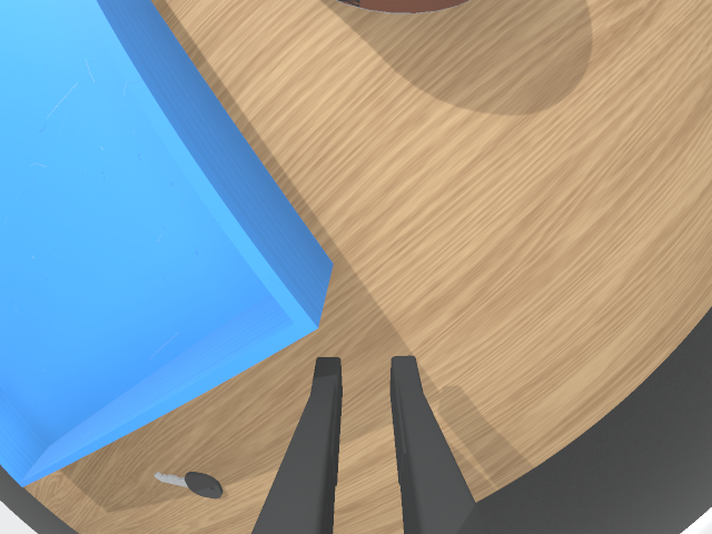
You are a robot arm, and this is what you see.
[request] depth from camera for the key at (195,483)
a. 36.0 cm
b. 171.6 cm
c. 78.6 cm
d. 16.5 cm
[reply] d.
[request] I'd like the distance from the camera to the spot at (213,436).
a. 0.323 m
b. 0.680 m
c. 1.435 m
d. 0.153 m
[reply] d.
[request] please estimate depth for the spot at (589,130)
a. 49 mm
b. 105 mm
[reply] b.
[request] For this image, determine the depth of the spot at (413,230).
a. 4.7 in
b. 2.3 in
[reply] a.
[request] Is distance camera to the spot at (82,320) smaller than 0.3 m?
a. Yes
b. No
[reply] a.
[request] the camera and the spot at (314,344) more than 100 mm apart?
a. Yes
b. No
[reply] a.
